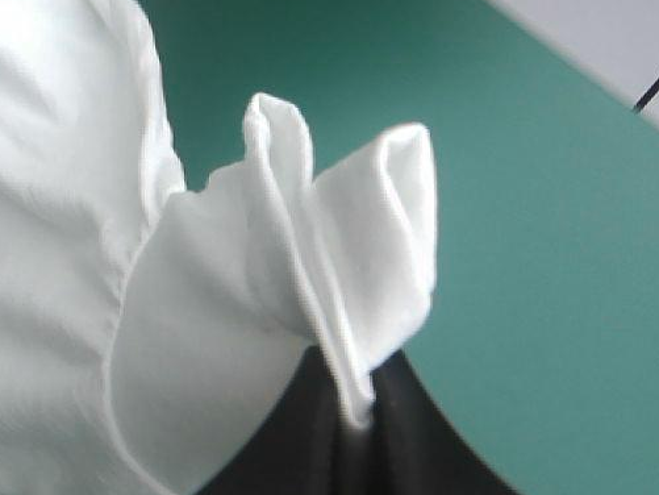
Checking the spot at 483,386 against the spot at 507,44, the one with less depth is the spot at 483,386.
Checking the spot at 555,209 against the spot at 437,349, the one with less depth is the spot at 437,349.
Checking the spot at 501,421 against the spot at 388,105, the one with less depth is the spot at 501,421.
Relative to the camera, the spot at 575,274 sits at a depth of 526 mm.
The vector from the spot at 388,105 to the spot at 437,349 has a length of 205 mm.
